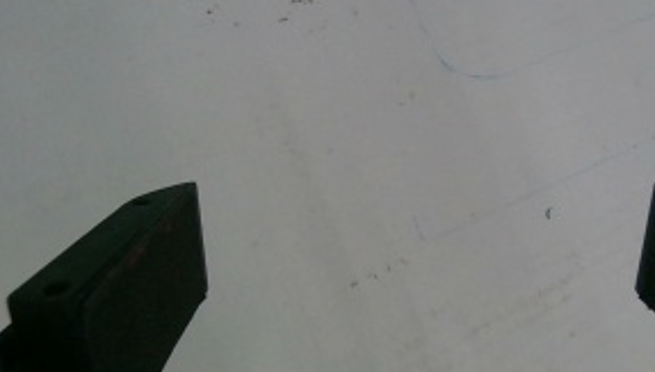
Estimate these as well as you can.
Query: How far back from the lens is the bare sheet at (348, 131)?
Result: 0.282 m
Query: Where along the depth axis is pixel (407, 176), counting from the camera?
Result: 0.280 m
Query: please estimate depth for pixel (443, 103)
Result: 0.286 m
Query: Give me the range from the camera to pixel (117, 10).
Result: 0.284 m
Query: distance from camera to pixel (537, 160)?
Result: 0.285 m
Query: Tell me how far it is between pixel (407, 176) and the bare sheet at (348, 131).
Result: 0.043 m
